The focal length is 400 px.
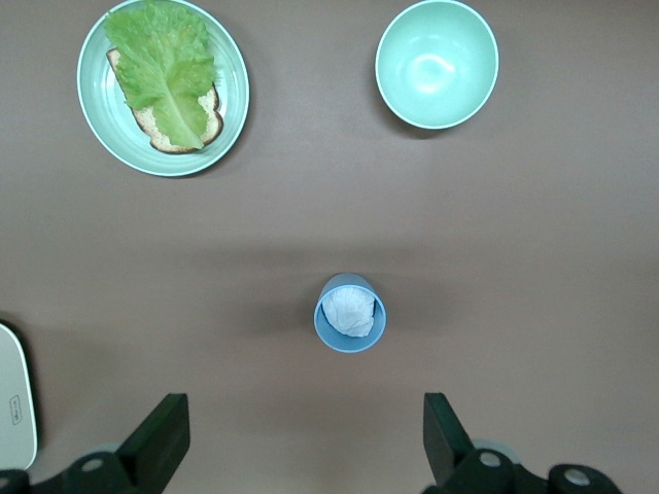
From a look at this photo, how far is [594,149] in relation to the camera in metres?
0.506

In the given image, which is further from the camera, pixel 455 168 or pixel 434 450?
pixel 455 168

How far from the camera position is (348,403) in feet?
1.877

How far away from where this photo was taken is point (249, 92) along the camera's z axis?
1.602 feet

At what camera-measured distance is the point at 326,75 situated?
485 mm

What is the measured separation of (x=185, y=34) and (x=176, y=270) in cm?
28.6

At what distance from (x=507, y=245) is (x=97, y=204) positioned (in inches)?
21.23

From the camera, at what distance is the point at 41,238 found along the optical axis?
20.47 inches

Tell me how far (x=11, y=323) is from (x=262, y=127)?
1.433 feet

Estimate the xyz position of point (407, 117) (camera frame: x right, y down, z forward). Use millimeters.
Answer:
(86, -154, 458)

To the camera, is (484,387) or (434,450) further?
(484,387)

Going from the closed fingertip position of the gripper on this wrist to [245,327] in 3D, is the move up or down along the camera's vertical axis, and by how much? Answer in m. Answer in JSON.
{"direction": "down", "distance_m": 0.042}

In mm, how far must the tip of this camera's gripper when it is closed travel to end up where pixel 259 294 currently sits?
385

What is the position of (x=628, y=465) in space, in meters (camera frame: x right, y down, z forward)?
(0.446, 0.323, 0.598)

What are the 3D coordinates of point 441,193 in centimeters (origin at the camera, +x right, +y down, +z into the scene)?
(14.0, -7.4, 51.5)

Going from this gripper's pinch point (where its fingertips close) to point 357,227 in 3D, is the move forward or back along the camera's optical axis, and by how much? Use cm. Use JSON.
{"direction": "forward", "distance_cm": 35.8}

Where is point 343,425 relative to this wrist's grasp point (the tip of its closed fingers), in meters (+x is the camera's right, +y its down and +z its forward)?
(0.026, 0.191, 0.415)

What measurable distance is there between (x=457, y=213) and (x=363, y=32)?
252 mm

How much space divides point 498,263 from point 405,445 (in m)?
0.298

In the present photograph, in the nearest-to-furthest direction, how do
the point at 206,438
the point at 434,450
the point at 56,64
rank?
the point at 434,450 < the point at 56,64 < the point at 206,438

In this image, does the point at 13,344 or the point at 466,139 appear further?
the point at 13,344

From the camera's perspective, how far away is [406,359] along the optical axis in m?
0.560

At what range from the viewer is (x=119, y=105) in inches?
18.87

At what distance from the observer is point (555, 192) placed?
0.516m

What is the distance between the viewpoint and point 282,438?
0.583 metres

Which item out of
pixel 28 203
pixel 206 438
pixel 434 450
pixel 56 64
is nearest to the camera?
pixel 434 450

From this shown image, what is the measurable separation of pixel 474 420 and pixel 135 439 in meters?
0.567
